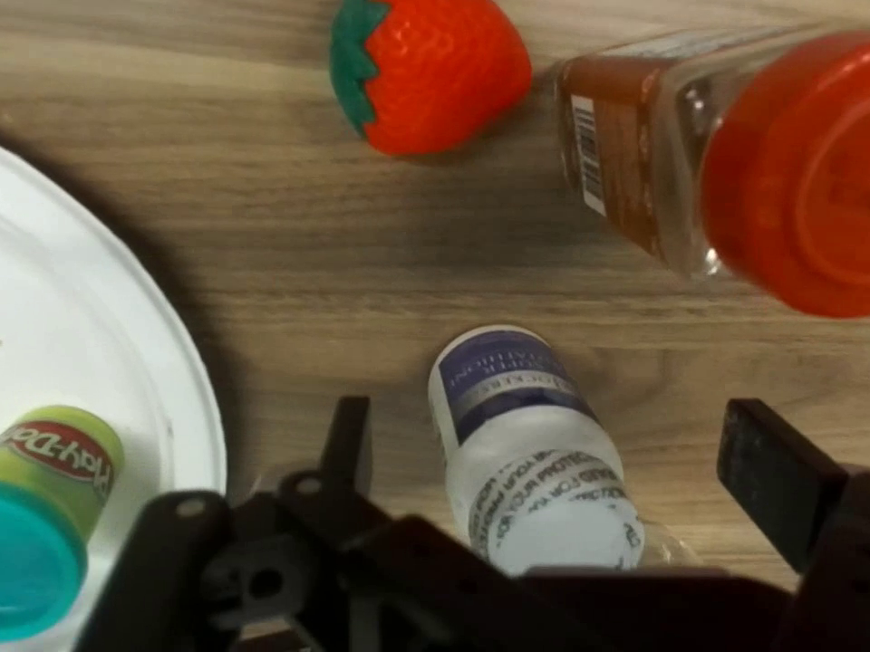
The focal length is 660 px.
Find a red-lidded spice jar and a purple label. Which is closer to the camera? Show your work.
Red-lidded spice jar: pixel (846, 172), depth ≈ 9.8 cm
Purple label: pixel (516, 385), depth ≈ 18.2 cm
Compare the depths: 9.8 < 18.2
Closer to the camera: red-lidded spice jar
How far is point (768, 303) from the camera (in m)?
0.228
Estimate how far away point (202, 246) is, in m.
0.202
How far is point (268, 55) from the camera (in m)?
0.183
